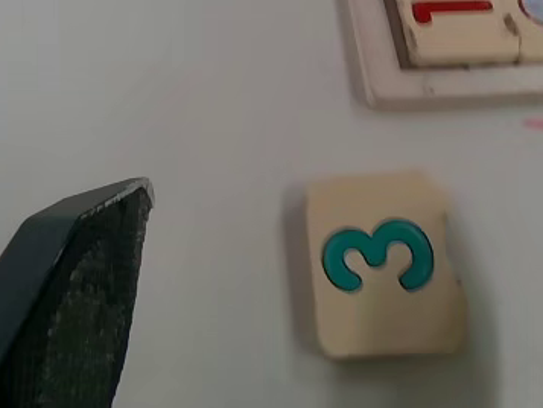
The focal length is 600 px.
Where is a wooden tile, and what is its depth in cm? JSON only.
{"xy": [388, 297], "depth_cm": 10.8}
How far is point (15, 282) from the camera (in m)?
0.064
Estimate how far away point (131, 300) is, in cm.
9.1
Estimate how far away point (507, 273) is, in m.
0.115
